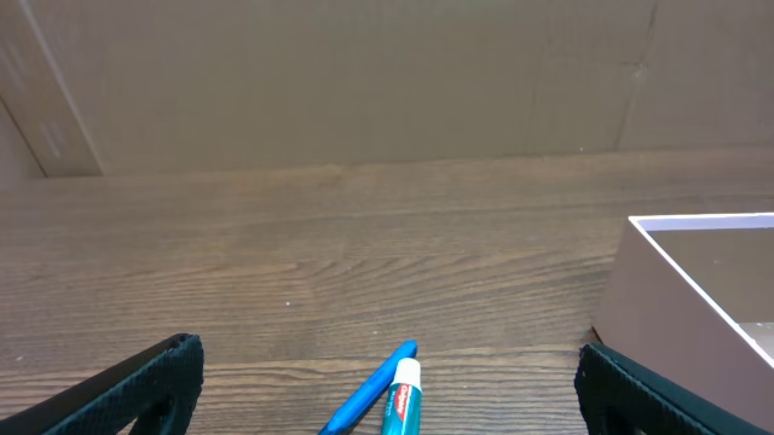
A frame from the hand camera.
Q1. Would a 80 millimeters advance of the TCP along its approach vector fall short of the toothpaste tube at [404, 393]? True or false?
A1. True

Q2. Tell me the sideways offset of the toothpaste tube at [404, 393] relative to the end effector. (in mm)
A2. right: 11

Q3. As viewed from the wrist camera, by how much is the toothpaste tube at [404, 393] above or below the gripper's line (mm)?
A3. down: 133

